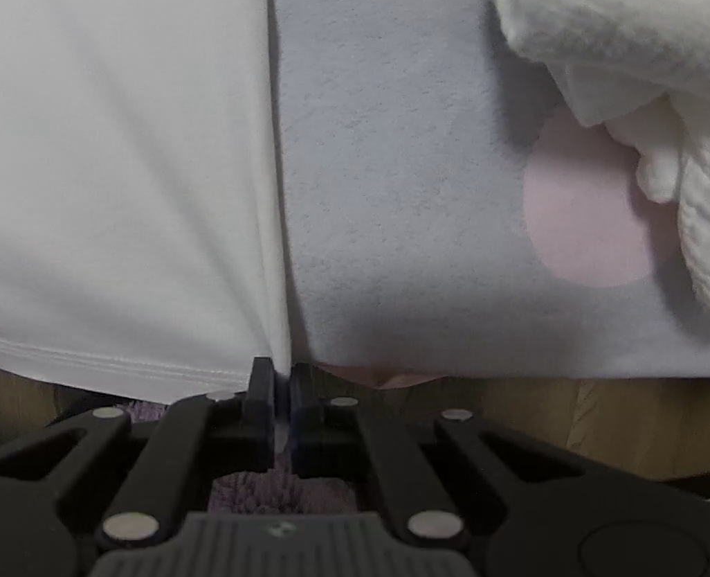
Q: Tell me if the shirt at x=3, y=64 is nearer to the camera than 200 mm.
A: yes
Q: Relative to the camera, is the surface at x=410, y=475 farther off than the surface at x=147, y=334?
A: no
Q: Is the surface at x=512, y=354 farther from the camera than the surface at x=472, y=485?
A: yes
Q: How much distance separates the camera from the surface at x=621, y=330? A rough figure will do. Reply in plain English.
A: I'd estimate 164 mm.
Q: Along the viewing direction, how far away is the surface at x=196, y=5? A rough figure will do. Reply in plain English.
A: 138 mm, roughly.
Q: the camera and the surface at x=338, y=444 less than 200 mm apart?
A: yes
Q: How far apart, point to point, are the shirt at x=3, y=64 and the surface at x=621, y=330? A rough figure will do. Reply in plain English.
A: Roughly 233 mm.
